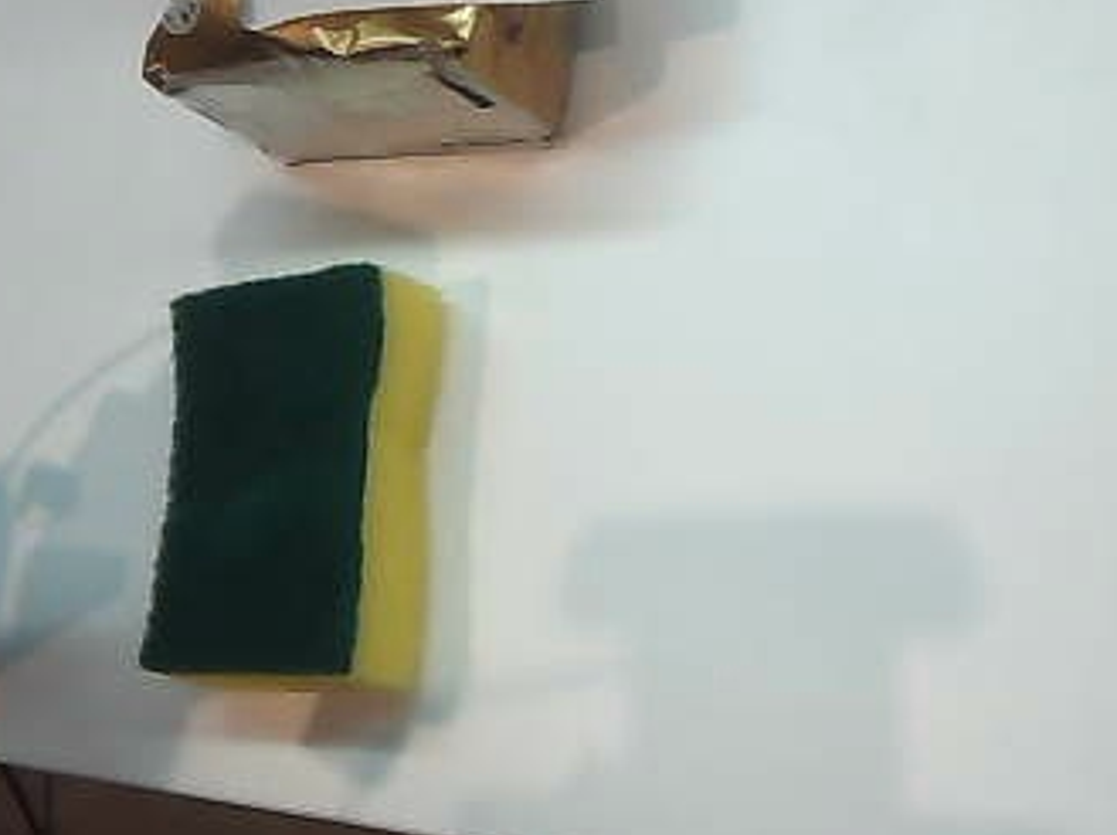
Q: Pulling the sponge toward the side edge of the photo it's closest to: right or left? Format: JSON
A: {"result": "left"}
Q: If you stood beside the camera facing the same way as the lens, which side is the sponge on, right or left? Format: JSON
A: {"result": "left"}
